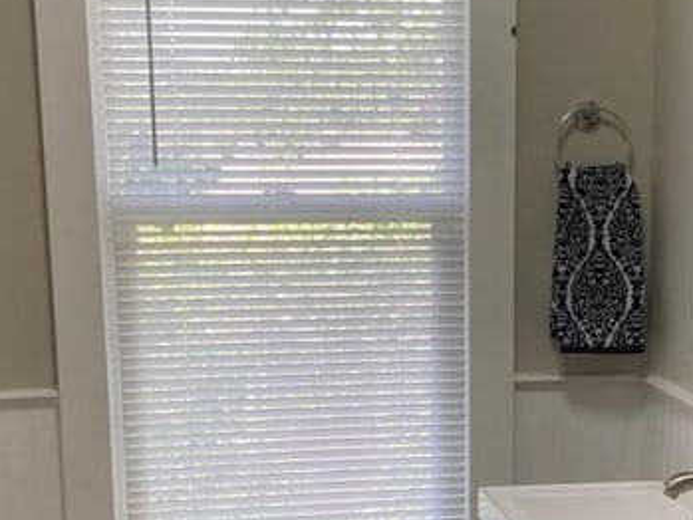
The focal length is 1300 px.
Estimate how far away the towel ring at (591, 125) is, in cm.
263.5
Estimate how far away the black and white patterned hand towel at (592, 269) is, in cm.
262.1
